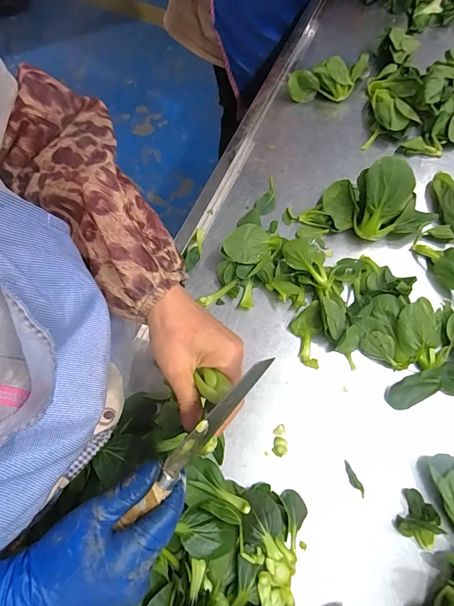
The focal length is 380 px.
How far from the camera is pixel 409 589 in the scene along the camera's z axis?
377mm

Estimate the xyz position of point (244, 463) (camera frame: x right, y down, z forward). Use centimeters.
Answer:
(1.9, 17.5, 41.5)

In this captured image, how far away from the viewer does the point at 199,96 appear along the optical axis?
1.670 m

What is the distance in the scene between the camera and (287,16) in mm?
712

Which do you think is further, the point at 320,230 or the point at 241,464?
the point at 320,230

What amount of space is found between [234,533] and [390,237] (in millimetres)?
411

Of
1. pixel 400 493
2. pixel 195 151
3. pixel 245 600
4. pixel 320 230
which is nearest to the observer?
pixel 245 600

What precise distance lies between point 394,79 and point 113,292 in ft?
1.852

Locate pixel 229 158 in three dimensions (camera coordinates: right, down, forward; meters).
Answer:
(0.004, -0.208, 0.552)

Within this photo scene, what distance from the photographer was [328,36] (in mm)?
672

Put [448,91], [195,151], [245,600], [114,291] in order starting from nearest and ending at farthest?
1. [114,291]
2. [245,600]
3. [448,91]
4. [195,151]

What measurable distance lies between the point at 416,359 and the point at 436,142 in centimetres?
35.0

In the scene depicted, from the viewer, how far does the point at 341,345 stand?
0.456 m

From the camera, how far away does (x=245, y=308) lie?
0.473m

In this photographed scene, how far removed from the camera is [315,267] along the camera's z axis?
1.542 ft

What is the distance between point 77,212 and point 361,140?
0.460 metres

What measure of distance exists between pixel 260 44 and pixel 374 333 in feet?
2.021

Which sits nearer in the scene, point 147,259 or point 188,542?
point 147,259

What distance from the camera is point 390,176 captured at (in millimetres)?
454

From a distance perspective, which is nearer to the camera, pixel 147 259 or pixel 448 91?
pixel 147 259

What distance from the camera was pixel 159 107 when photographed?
1735 mm

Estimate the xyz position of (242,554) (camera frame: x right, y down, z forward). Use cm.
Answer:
(1.5, 24.2, 36.8)

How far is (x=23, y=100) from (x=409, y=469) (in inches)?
19.99
